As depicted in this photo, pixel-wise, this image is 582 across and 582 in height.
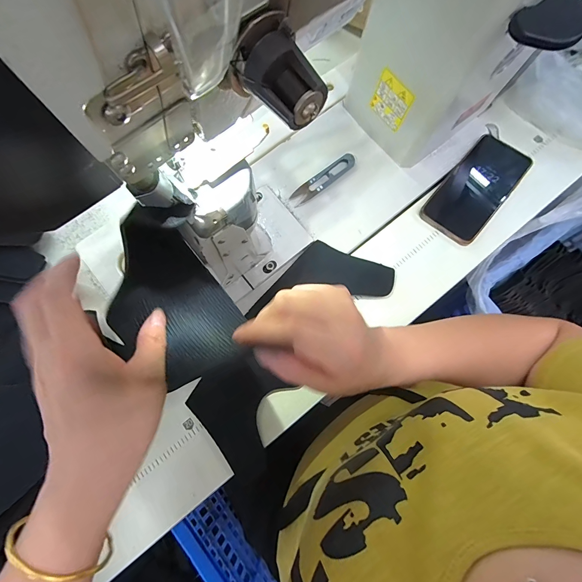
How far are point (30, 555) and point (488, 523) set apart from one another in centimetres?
24.8

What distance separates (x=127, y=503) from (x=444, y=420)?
0.327m

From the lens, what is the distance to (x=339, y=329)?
0.219m

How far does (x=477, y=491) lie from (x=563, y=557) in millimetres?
43

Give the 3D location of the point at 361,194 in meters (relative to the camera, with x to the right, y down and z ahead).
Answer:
(0.094, -0.130, 0.437)

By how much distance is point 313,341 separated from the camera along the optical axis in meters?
0.212

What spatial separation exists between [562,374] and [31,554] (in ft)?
1.238

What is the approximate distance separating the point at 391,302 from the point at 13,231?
517 mm

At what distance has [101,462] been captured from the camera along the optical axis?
18.7 centimetres

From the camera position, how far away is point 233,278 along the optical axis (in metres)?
0.397

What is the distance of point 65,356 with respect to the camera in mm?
190

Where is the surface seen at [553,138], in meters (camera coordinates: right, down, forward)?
(0.360, -0.209, 0.447)

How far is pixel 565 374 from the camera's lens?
0.864 ft

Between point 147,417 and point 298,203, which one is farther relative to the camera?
point 298,203

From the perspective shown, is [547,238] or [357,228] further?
[547,238]

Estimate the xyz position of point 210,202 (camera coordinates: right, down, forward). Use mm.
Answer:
(-60, -66, 242)

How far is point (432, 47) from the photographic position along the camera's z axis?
1.014 feet

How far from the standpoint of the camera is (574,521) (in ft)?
0.536

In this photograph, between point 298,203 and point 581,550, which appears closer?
point 581,550

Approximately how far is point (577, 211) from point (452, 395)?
505 mm

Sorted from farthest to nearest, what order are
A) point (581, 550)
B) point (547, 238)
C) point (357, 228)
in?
point (547, 238) > point (357, 228) > point (581, 550)

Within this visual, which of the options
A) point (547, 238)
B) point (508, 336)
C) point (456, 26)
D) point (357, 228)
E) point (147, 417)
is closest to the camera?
point (147, 417)

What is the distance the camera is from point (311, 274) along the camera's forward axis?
413 millimetres
